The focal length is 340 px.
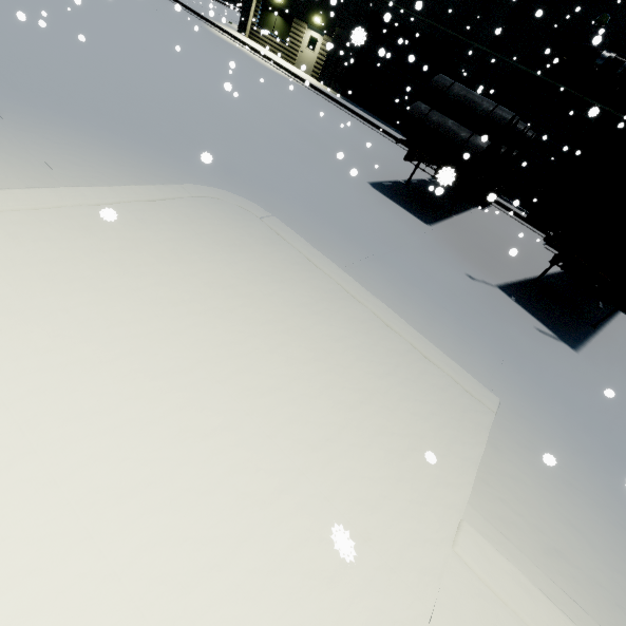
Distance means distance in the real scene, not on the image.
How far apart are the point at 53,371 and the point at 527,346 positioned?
7401mm

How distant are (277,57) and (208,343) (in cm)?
2645

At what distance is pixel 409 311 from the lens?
18.8 feet

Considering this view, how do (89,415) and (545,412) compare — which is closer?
(89,415)

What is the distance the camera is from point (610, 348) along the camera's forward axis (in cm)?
858

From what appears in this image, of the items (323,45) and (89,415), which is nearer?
(89,415)

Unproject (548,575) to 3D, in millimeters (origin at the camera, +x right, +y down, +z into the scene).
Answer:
(2201, 2464, 3169)

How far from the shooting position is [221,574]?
1954mm

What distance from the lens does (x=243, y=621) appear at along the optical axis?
1.84m

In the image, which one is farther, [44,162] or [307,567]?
[44,162]

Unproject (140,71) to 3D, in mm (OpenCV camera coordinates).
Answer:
(-4795, -6713, 9411)

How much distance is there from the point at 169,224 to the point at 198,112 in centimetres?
627

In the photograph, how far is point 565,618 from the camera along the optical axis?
8.60ft

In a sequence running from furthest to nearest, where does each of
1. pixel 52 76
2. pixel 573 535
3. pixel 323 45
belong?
pixel 323 45, pixel 52 76, pixel 573 535

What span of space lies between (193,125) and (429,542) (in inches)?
356

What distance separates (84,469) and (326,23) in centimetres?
2696

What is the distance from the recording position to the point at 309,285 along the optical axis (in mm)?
4570

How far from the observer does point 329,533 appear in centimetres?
237

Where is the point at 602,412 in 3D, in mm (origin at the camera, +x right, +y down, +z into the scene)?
(5046, 1739, 5982)

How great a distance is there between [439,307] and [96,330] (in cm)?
547

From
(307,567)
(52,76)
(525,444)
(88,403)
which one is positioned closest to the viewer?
(307,567)

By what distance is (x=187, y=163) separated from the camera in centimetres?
640

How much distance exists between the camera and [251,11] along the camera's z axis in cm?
2356
